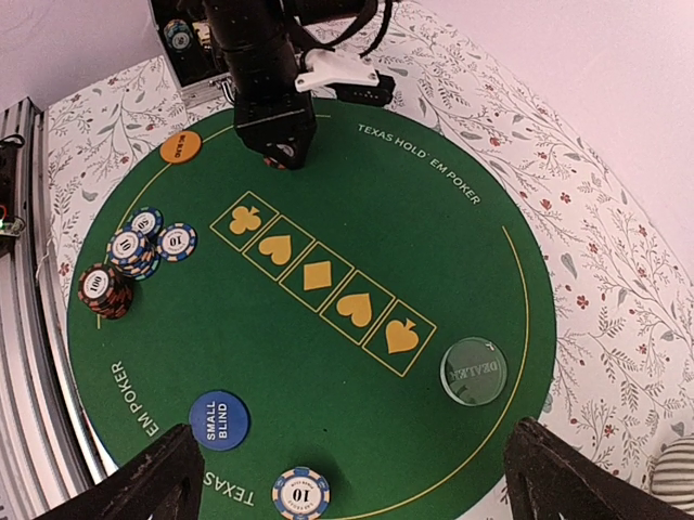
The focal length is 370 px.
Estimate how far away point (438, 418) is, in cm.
27.9
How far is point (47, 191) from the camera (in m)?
0.34
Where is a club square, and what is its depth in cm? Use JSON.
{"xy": [246, 220], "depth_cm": 34.4}
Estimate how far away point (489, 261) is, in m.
0.35
